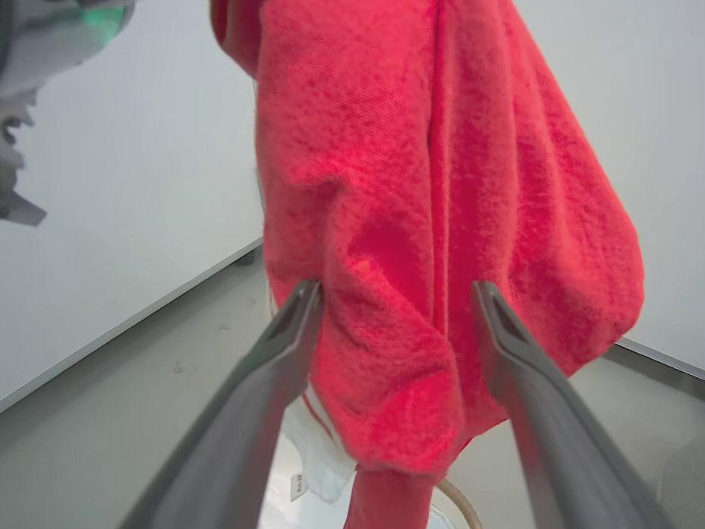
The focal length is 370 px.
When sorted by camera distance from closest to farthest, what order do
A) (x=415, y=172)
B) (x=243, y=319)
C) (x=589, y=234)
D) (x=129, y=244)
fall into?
(x=415, y=172)
(x=589, y=234)
(x=129, y=244)
(x=243, y=319)

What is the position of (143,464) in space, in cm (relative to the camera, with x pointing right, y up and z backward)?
(-28.4, -27.3, -52.2)

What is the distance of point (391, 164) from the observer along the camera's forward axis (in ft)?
0.332

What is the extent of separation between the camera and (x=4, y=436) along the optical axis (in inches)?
21.68

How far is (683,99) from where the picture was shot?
40.4 centimetres

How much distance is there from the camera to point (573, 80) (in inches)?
18.11

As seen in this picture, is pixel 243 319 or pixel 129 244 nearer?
pixel 129 244

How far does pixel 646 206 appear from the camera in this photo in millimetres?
483

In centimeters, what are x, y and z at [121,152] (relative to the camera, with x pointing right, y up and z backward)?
(-30.2, 14.8, -50.4)

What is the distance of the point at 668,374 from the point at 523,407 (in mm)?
806

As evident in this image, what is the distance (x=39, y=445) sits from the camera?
21.36 inches

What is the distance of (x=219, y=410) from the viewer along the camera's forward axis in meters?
0.069

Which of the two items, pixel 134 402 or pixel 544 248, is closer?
pixel 544 248

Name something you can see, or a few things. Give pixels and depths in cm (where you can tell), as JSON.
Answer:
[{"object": "hanging clothing", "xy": [427, 215]}, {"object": "basket", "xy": [462, 505], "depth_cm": 35.0}]

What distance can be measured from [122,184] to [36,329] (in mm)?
220

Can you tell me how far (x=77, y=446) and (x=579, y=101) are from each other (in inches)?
33.12

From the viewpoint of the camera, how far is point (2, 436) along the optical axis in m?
0.551

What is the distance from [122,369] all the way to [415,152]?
70.2cm
